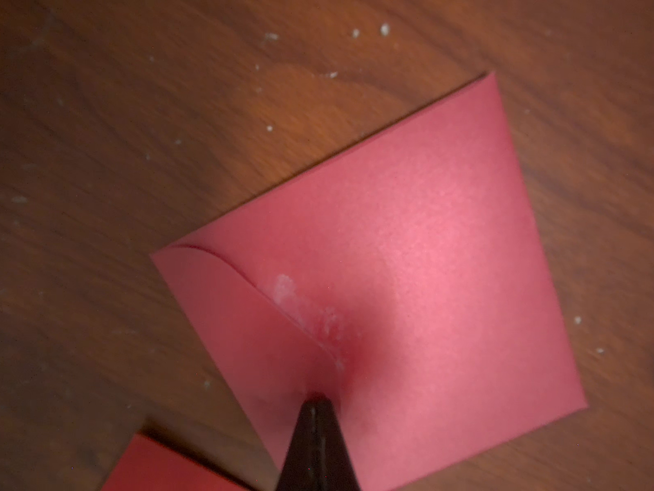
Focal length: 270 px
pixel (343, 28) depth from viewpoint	76 mm
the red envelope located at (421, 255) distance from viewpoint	86 mm
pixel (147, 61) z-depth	76 mm
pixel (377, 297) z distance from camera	88 mm
